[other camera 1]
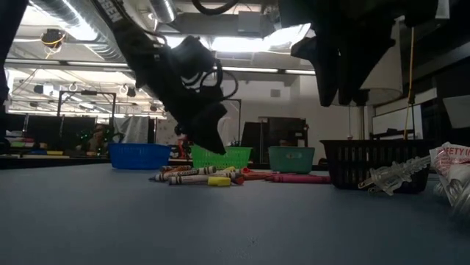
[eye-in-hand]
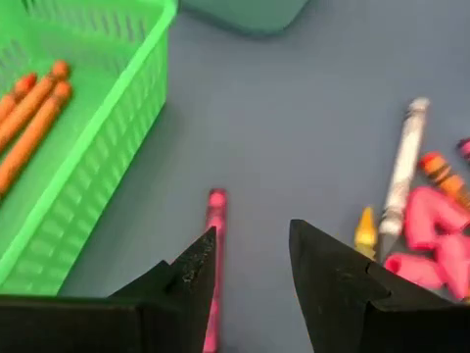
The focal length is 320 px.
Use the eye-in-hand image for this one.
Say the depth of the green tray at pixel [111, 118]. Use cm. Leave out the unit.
11.5

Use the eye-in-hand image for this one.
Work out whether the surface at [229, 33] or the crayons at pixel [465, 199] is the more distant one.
surface at [229, 33]

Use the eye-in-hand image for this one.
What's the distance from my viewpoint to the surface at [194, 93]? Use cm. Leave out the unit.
18.3

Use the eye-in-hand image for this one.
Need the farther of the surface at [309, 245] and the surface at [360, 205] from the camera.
surface at [360, 205]

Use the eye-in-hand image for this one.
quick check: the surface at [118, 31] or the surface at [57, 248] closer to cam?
surface at [57, 248]

